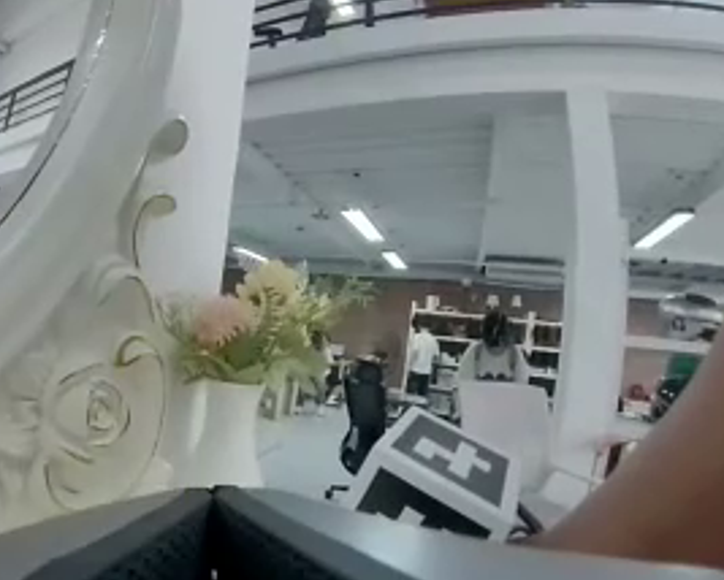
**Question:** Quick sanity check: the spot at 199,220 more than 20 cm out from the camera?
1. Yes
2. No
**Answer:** 1

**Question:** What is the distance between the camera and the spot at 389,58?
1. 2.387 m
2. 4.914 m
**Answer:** 1

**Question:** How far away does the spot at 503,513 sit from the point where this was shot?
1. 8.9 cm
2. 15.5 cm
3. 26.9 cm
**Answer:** 2

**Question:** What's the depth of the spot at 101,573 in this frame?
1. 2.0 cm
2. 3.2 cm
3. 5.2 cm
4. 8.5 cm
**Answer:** 3

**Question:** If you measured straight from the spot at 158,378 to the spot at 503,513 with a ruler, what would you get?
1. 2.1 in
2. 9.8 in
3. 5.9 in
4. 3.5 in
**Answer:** 2

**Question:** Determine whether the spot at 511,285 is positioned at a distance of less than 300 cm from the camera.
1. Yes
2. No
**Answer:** 2

